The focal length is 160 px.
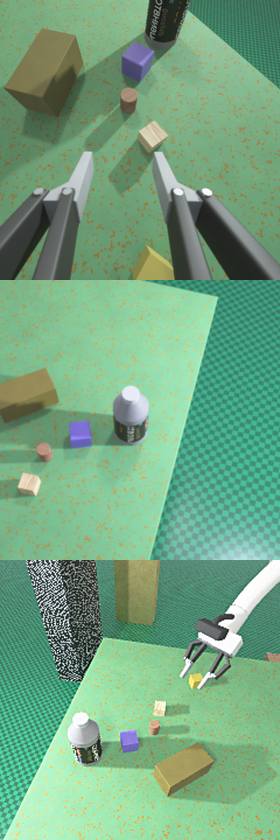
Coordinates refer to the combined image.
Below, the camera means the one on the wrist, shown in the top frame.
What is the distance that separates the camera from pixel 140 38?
321mm

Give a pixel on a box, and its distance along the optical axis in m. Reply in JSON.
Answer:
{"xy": [47, 73], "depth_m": 0.207}

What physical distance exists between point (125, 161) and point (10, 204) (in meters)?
0.16

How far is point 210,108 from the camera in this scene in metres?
0.28

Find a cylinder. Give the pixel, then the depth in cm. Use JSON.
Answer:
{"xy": [128, 100], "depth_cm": 23.0}

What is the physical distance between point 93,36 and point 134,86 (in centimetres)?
14.3

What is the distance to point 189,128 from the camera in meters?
0.27

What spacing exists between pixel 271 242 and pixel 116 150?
0.753ft

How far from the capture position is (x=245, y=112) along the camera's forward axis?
11.23 inches

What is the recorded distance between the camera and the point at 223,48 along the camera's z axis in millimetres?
331

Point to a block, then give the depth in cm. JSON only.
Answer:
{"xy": [152, 135], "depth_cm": 22.2}

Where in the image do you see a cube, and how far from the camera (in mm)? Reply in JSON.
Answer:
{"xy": [152, 266], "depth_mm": 169}

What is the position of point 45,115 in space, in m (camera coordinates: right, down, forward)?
(-0.153, -0.039, 0.245)

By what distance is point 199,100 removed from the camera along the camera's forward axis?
0.28m

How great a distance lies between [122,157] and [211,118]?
0.520ft

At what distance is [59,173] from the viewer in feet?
0.71

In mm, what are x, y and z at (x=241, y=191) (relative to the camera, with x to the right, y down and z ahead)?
(138, 72, 239)

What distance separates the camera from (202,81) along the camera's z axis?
0.30 metres
